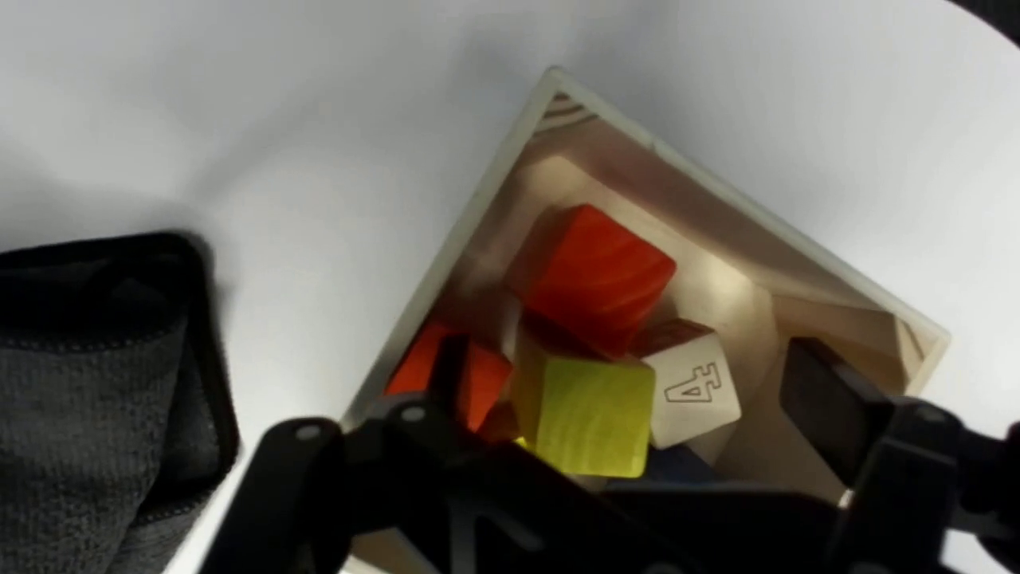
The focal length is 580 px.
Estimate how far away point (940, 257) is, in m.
0.23
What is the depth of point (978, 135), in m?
0.22
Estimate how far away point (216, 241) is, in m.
0.19
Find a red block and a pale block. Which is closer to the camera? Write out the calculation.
Red block: pixel (590, 276), depth ≈ 14.9 cm
Pale block: pixel (678, 345), depth ≈ 18.8 cm
Depths: 14.9 < 18.8
Answer: red block
